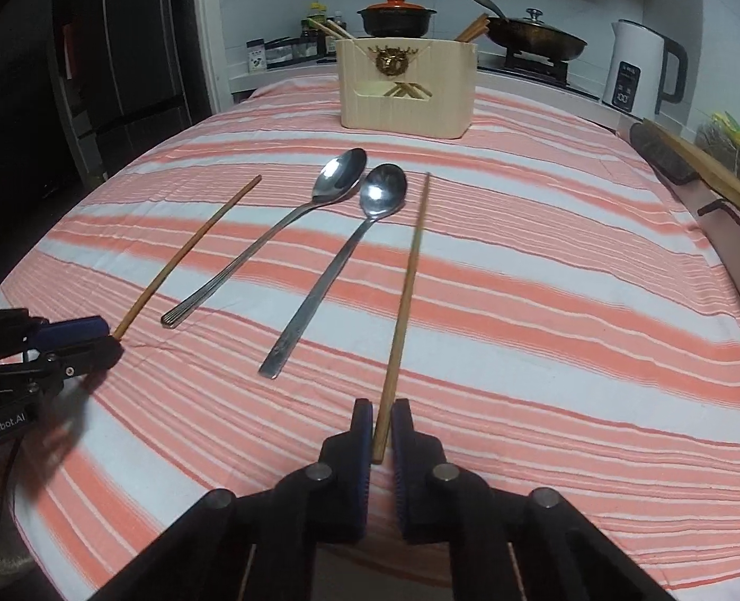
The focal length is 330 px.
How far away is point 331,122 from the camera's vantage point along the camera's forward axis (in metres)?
0.41

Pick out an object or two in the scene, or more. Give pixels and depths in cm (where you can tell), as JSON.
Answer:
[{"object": "plain spoon", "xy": [333, 274], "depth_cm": 18.2}, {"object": "wooden board", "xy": [704, 168]}, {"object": "cream utensil holder", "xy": [410, 88], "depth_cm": 31.3}, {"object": "white kettle", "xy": [645, 70]}, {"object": "red-lidded pot", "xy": [397, 14]}, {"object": "lidded pan", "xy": [537, 35]}]

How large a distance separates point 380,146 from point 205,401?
0.987 ft

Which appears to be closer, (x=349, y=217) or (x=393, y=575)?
(x=393, y=575)

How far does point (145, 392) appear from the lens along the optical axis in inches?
5.11

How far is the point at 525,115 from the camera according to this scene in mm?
467

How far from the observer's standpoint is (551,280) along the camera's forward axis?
6.85 inches

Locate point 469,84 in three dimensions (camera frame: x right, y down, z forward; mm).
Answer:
(116, -262, 315)

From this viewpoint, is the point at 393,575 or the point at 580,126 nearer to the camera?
the point at 393,575

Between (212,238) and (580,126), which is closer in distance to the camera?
(212,238)

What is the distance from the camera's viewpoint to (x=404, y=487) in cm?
7.3

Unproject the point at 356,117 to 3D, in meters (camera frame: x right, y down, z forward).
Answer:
(-0.018, -0.233, 0.366)

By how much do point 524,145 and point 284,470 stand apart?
0.41 meters

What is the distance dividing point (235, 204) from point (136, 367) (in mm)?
162

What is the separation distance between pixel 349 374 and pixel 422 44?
0.34 m

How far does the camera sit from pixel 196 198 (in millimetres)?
272

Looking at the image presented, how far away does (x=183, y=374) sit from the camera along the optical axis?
13.8 cm

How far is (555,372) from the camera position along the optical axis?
0.13 meters
